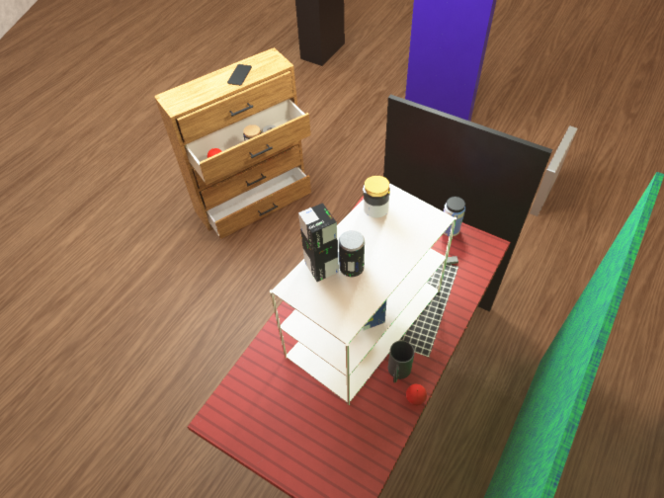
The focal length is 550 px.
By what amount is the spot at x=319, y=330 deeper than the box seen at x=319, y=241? around 25 cm
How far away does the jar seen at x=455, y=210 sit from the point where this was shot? around 188 cm
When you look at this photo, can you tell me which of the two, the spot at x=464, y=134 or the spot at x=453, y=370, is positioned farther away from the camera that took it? the spot at x=453, y=370
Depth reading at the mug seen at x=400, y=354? around 169 cm
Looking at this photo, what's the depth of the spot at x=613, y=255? around 159 cm
